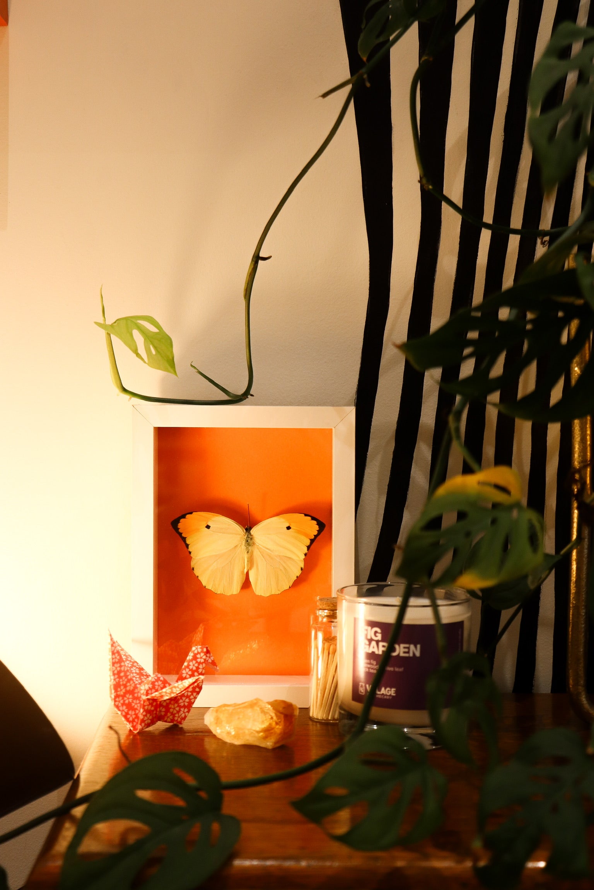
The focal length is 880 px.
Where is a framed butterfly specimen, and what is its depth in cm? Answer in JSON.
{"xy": [239, 539], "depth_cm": 59.8}
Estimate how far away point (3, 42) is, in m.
0.629
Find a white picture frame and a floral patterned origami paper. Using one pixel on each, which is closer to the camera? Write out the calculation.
White picture frame: pixel (147, 530), depth: about 59.4 cm
Floral patterned origami paper: pixel (155, 688), depth: about 53.9 cm
Comparison: 53.9 < 59.4
Answer: floral patterned origami paper
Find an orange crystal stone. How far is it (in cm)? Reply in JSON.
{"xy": [253, 722], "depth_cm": 51.5}
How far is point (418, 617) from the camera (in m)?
0.511
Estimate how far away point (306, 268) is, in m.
0.635
